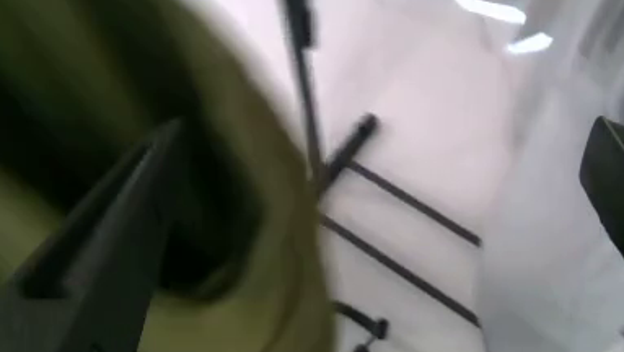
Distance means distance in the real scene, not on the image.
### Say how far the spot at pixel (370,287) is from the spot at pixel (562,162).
62.0 cm

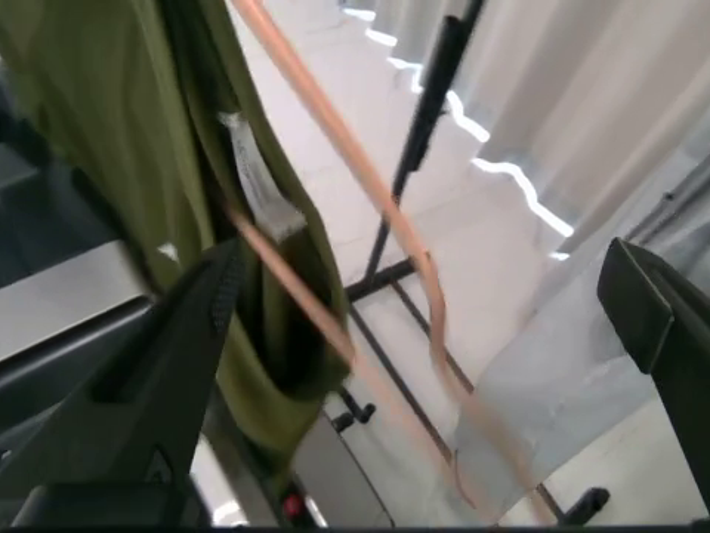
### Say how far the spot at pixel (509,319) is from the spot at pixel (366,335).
41.1 cm

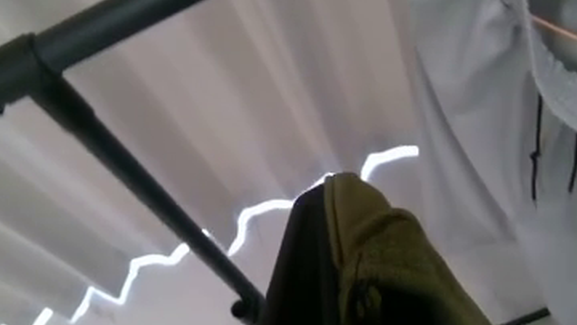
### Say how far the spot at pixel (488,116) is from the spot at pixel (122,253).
128.0 cm

